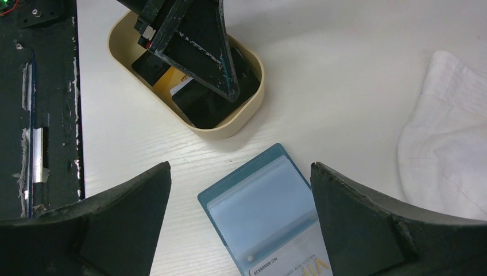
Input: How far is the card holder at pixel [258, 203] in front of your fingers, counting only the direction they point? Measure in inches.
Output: 0.9 inches
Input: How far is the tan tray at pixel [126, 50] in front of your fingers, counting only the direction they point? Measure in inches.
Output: 7.8 inches
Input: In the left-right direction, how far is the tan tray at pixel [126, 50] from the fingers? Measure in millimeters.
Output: Left: 143 millimeters
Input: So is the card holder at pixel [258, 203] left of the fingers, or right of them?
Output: Right
